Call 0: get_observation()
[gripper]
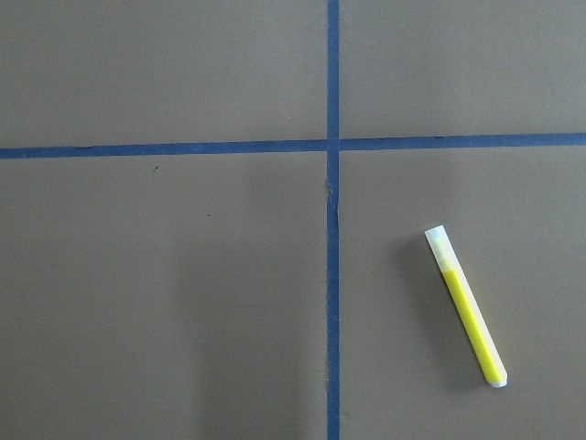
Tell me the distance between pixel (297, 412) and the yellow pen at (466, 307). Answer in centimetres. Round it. approx 16 cm
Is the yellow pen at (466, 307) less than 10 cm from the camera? no
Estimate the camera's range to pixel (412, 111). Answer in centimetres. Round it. Roughly 36 cm.
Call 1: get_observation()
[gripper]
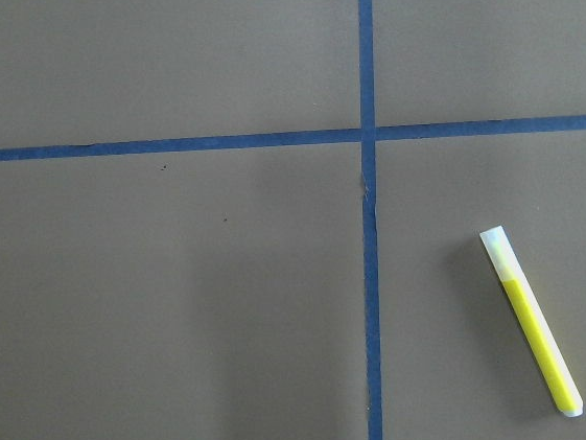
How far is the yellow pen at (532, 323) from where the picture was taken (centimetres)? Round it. Maybe 32 cm.
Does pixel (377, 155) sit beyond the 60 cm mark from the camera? no
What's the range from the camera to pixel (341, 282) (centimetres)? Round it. Roughly 35 cm.
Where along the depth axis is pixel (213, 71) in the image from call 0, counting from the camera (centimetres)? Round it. About 38 cm from the camera.
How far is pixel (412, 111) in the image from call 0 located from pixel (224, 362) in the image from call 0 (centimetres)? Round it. It's about 27 cm.
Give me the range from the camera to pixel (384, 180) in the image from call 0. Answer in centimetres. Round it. 36 cm.
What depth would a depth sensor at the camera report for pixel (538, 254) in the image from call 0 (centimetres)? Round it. About 34 cm.
